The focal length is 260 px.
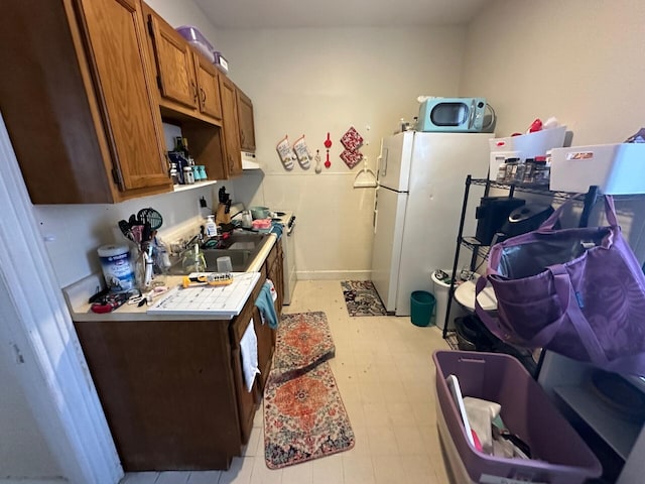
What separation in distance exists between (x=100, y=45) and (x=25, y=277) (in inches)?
32.5

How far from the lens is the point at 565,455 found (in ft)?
3.51

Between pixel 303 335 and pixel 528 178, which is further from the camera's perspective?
pixel 303 335

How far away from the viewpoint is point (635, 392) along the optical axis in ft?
3.66

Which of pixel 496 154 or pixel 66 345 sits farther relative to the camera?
pixel 496 154

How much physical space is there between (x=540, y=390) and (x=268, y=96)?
317cm

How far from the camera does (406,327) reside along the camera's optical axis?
2.42 metres

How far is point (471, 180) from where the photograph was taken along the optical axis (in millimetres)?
1899

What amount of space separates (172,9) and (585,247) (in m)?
2.80

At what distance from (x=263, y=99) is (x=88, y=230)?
2.21 metres

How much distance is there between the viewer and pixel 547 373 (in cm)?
124

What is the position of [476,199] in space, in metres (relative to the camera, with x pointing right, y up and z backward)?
(1.31, 0.37, -2.18)

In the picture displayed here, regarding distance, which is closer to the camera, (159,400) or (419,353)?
(159,400)

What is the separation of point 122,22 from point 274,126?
1.89m

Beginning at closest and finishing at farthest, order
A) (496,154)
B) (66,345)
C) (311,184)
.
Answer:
(66,345) < (496,154) < (311,184)

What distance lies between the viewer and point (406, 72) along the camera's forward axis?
2631mm

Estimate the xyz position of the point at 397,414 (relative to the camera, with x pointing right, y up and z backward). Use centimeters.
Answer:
(47, -107, -158)

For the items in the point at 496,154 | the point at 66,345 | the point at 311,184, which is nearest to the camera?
the point at 66,345

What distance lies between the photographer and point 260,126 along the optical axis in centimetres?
280

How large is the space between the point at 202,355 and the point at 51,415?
1.96 feet

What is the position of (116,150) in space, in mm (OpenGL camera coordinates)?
(-737, 326, -914)

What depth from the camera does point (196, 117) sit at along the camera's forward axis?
1.52 m

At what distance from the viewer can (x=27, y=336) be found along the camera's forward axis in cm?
90
